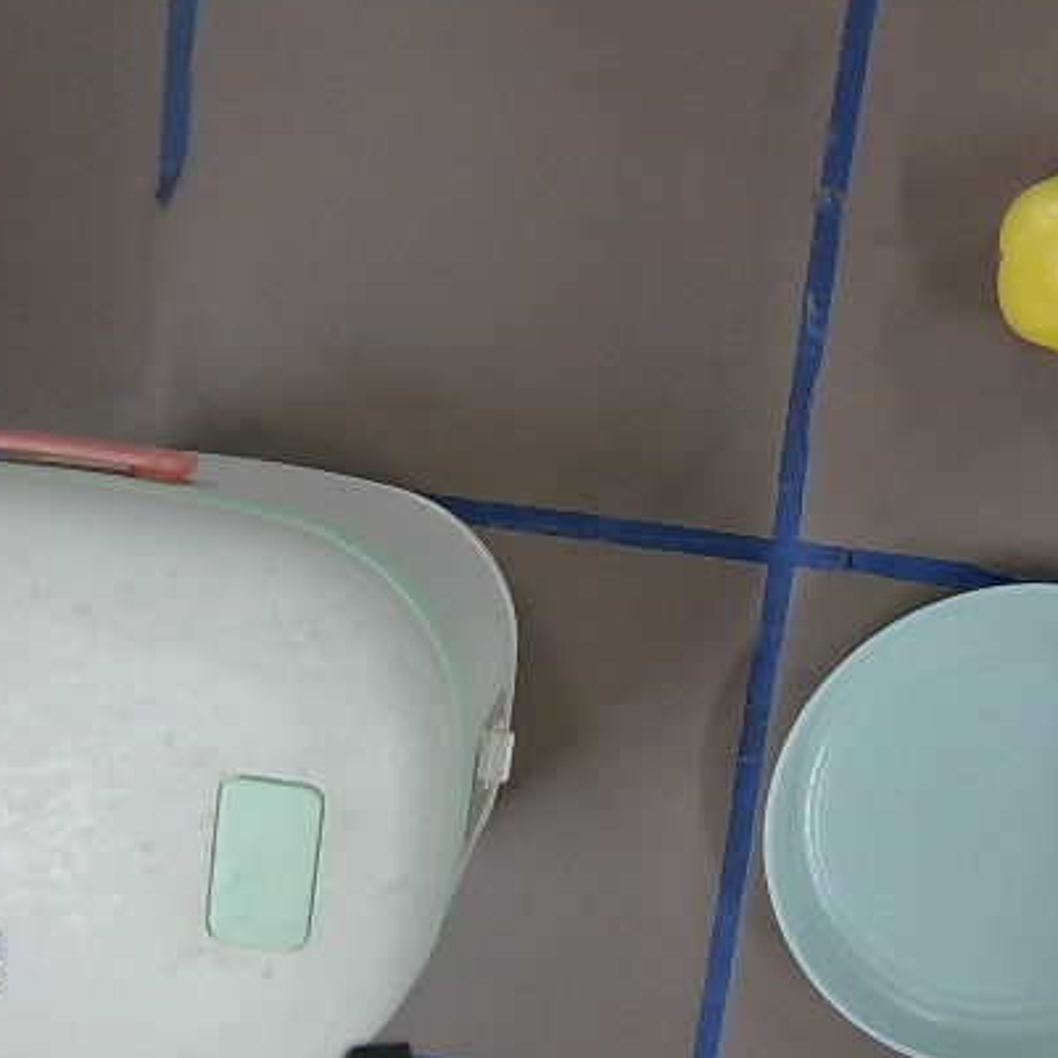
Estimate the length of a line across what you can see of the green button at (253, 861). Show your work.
Actual size ~ 2.6 cm
Endpoints: (214, 857), (316, 869)
Apparent size = sqrt((316 - 214)**2 + (869 - 857)**2) = 103 px
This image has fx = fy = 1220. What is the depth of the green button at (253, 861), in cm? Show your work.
Depth = focal length * actual size / apparent size = 1220 * 2.6 / 103 = 30.8 cm
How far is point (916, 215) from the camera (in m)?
0.45
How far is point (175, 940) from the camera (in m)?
0.31
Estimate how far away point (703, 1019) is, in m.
0.52
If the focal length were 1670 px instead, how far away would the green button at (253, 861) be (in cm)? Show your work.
Depth = focal length * actual size / apparent size = 1670 * 2.6 / 103 = 42.2 cm
